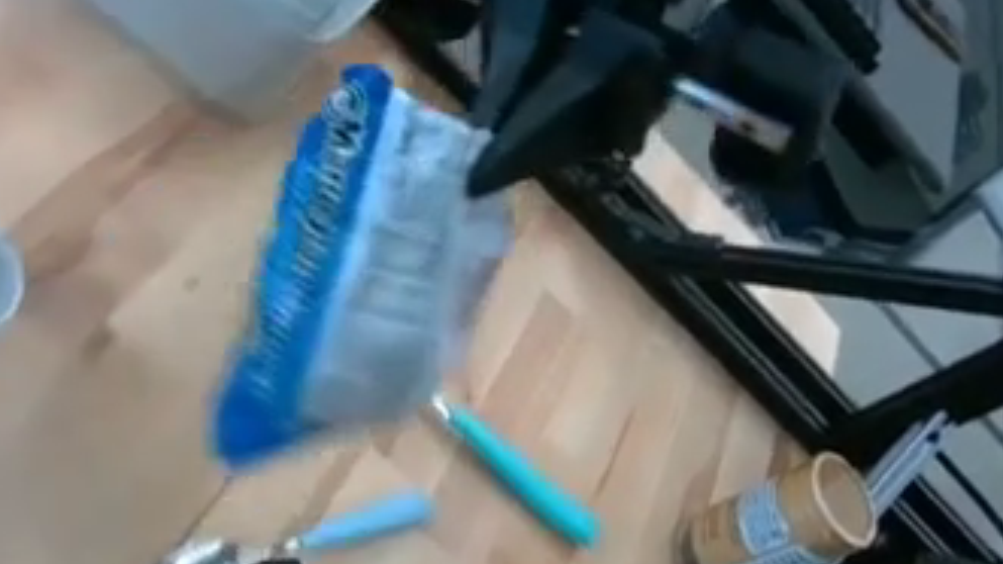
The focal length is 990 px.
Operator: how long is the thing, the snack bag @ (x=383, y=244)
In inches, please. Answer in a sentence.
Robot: Judging from the image, the snack bag @ (x=383, y=244) is about 4.4 inches long.
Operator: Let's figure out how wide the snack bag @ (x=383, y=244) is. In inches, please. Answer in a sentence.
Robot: From the image, the width of the snack bag @ (x=383, y=244) is estimated at 3.0 inches.
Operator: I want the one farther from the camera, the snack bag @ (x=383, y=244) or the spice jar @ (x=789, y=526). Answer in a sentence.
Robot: Of the snack bag @ (x=383, y=244) and the spice jar @ (x=789, y=526), the one sitting further away is the spice jar.
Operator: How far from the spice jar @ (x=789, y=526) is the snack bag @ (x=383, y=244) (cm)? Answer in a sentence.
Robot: The vector from the snack bag @ (x=383, y=244) to the spice jar @ (x=789, y=526) has a length of 33.9 centimetres.
